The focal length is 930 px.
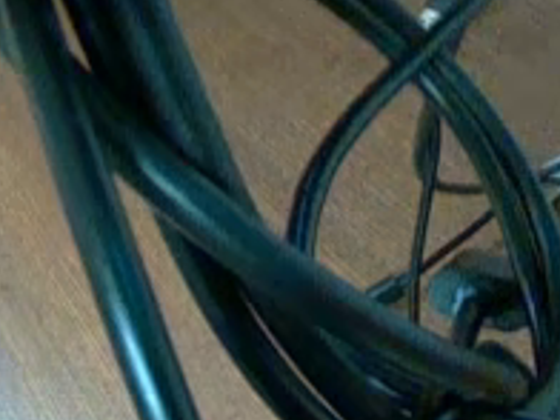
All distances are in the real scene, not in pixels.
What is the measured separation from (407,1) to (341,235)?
0.143 metres

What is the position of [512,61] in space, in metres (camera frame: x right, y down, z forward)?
(0.105, -0.066, 0.418)

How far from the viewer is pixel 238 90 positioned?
0.464 meters

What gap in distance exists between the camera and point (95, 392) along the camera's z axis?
375 millimetres

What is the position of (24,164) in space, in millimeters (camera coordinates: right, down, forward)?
(-130, -23, 479)

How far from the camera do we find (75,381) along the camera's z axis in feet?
1.256

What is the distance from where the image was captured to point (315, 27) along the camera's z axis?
1.557ft

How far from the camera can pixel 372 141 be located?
16.35 inches

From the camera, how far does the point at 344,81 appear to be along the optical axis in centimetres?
44.4

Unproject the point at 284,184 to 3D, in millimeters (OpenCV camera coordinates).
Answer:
(2, -11, 415)

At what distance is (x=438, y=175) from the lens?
1.274 ft

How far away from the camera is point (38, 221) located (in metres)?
0.450

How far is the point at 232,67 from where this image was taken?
476 millimetres
